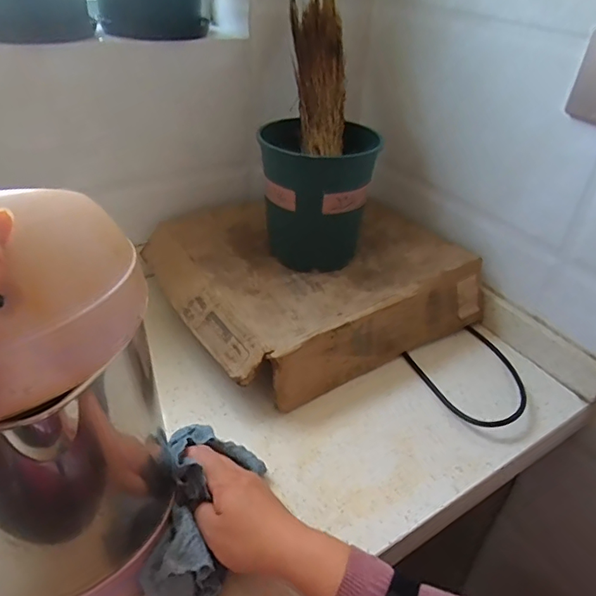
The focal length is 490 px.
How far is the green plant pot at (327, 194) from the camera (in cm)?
69.7
